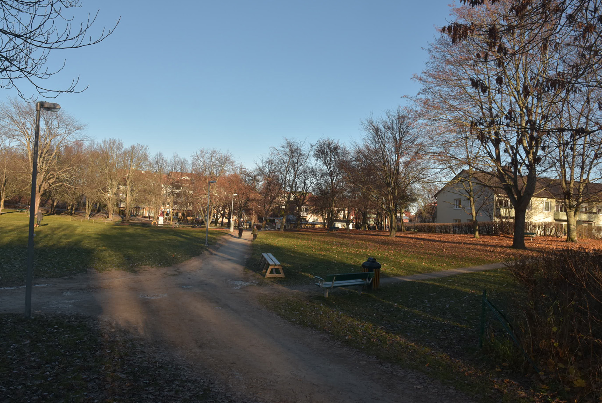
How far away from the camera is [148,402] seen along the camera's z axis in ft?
14.6

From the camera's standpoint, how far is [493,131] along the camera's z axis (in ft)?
35.1

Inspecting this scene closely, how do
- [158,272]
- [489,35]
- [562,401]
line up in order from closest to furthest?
[562,401] → [489,35] → [158,272]

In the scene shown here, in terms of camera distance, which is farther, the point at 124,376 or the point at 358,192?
the point at 358,192

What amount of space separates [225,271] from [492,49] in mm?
12001

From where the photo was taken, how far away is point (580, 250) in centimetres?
650

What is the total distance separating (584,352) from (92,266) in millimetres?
14588

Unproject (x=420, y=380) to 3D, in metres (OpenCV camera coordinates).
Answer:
(1.71, 2.57, 5.61)

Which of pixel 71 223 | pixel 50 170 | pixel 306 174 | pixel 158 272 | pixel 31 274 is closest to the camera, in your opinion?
pixel 31 274

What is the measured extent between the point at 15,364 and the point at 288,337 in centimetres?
431

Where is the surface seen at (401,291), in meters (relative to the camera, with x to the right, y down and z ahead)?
(3.05, 2.72, 11.94)

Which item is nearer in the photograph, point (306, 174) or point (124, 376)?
point (124, 376)

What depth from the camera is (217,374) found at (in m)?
5.52

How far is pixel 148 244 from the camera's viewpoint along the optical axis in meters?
21.9

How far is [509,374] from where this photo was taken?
18.9 ft

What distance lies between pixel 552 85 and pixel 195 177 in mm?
57267

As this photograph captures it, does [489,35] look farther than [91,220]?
No

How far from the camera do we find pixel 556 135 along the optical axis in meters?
7.39

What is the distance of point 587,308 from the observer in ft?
16.6

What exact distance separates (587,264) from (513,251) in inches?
716

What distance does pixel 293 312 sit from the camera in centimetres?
951

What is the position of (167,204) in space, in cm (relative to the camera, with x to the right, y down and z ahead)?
(-2543, 65, 7461)

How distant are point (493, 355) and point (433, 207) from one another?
73.8m
